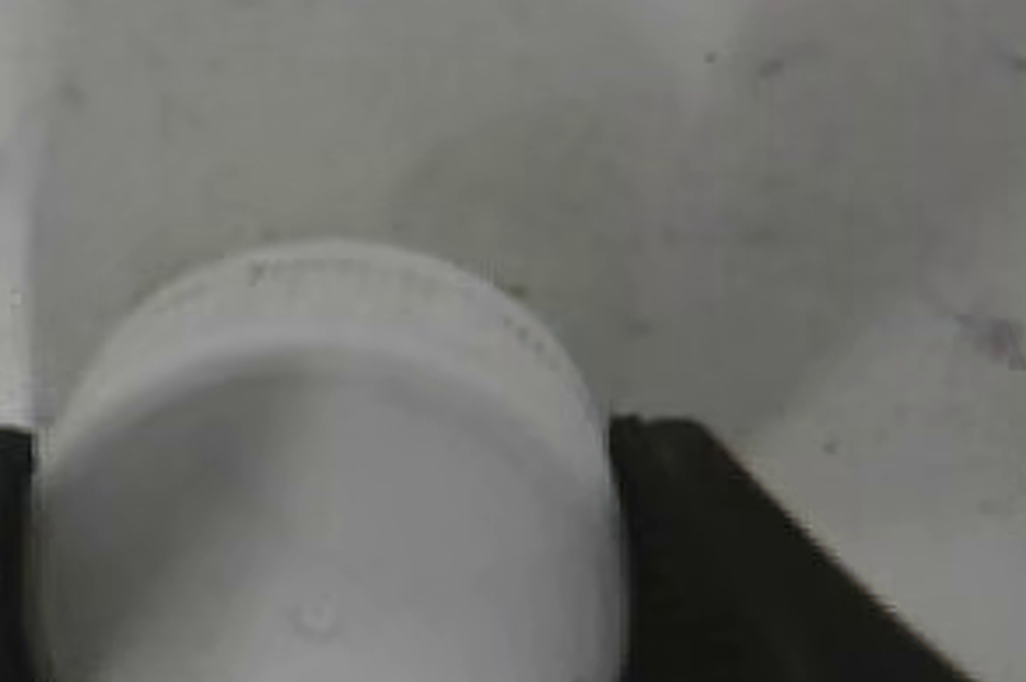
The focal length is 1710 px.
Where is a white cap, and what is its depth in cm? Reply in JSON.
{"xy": [323, 550], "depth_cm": 10.7}
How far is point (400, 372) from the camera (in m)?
0.105
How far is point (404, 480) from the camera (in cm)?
10.5
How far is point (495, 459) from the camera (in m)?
0.105
